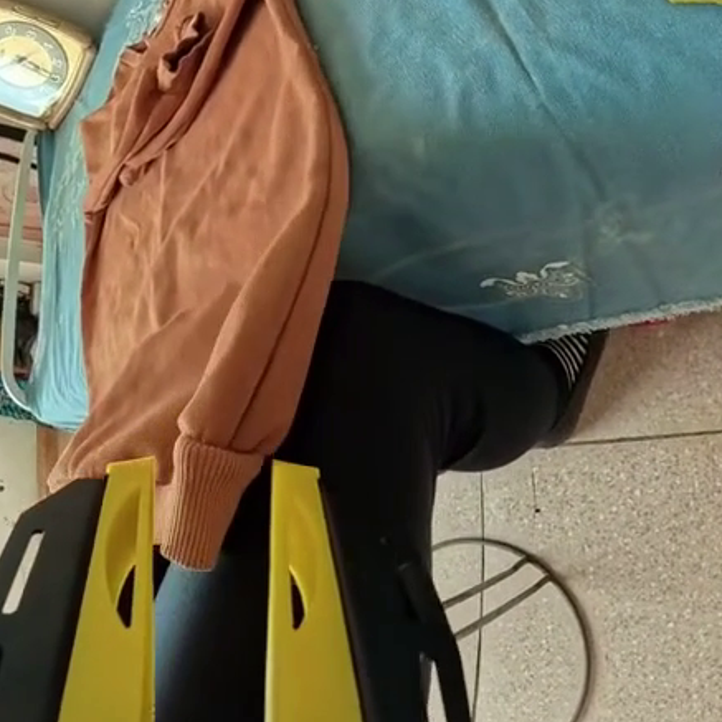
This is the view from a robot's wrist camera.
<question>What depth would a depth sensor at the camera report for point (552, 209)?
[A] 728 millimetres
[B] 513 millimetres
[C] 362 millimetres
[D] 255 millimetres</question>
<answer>[C] 362 millimetres</answer>
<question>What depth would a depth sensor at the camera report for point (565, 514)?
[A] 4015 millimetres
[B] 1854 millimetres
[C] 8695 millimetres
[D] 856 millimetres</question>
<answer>[D] 856 millimetres</answer>
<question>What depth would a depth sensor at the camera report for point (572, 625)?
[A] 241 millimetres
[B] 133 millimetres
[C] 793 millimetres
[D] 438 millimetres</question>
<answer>[C] 793 millimetres</answer>
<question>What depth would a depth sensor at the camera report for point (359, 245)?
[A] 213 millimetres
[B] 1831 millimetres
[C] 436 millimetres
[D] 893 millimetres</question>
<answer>[C] 436 millimetres</answer>
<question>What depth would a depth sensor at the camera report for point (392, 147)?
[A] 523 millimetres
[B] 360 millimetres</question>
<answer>[B] 360 millimetres</answer>
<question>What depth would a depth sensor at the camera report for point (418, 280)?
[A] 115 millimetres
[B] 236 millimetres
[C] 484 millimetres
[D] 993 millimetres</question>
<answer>[C] 484 millimetres</answer>
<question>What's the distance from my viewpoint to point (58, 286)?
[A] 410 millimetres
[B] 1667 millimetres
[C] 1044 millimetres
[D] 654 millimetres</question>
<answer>[C] 1044 millimetres</answer>
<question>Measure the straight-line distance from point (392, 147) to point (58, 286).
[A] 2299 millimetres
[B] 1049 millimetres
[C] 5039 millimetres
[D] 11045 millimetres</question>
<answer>[B] 1049 millimetres</answer>
